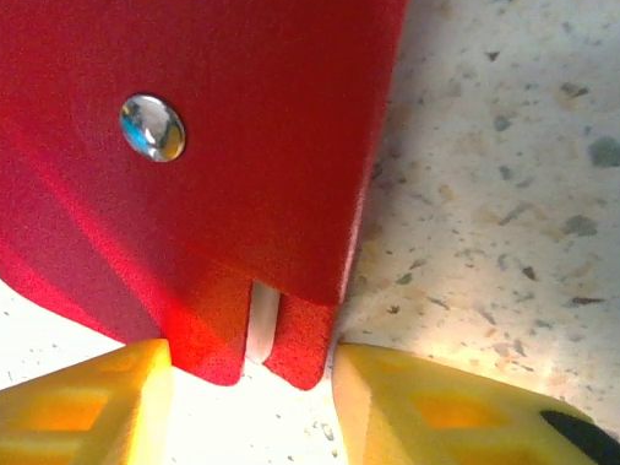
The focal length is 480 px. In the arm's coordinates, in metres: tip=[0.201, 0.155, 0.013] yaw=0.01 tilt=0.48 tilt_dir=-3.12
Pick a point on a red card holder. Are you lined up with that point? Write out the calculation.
Red card holder: pixel (71, 1)
Going straight down, the gripper lands at: (254, 363)
Gap right in the picture ≈ -0.023 m
Gap up in the picture ≈ 0.066 m
Picture right, in the arm's axes = (cos(yaw), sin(yaw)) = (cos(0.01), sin(0.01)) = (1.000, 0.010)
Picture up, in the arm's axes = (-sin(yaw), cos(yaw)) = (-0.010, 1.000)
Move = gap right · picture right + gap up · picture up = -0.023 · (1.000, 0.010) + 0.066 · (-0.010, 1.000) = (-0.024, 0.066) m
New position = tip + move = (0.201, 0.155) + (-0.024, 0.066) = (0.177, 0.221) m
Distance to move = √((-0.024)² + 0.066²) = 0.070 m
Lined up (within 0.02 m)? 0.070 ≥ 0.02, so no
